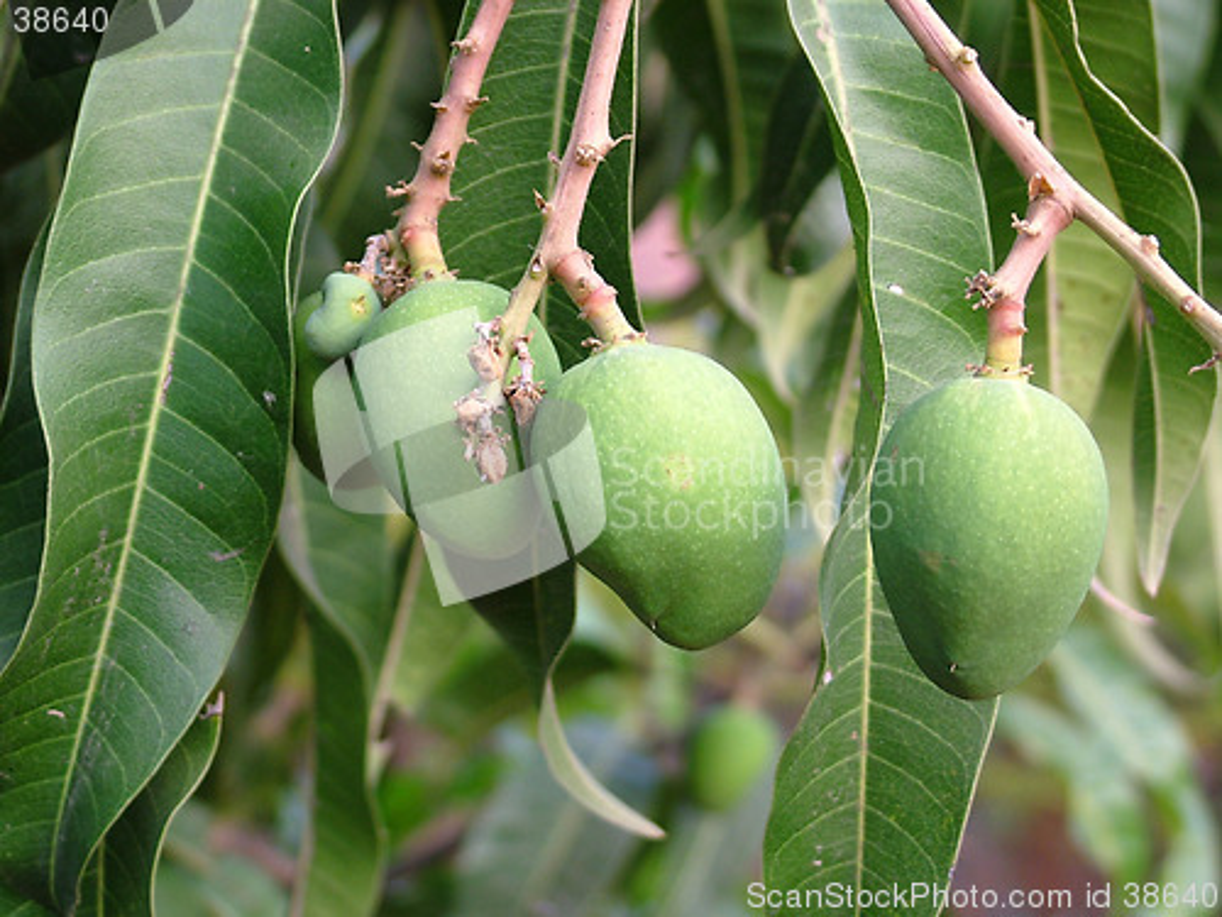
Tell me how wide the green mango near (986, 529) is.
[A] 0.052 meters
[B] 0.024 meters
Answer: [A] 0.052 meters
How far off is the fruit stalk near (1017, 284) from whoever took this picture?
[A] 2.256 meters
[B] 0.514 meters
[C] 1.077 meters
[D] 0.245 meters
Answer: [B] 0.514 meters
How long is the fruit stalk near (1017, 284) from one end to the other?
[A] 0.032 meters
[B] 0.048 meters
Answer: [B] 0.048 meters
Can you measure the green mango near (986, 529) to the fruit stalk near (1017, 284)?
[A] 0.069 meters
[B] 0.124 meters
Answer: [A] 0.069 meters
